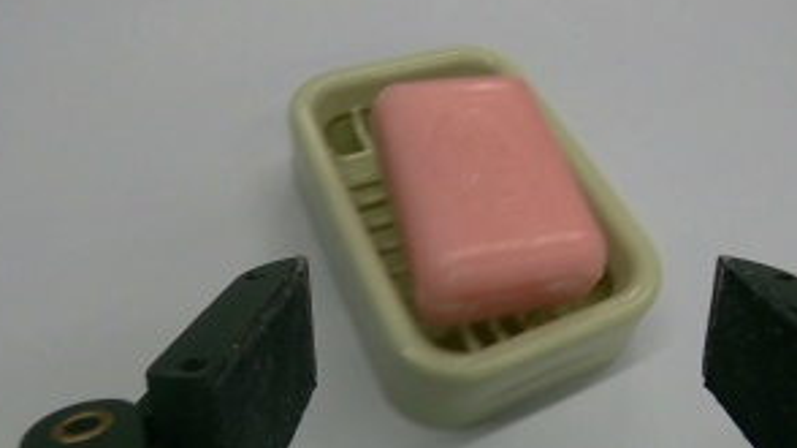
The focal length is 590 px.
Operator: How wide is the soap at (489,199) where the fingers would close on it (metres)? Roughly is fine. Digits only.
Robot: 0.05
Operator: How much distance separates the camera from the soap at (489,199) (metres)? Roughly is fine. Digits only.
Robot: 0.16
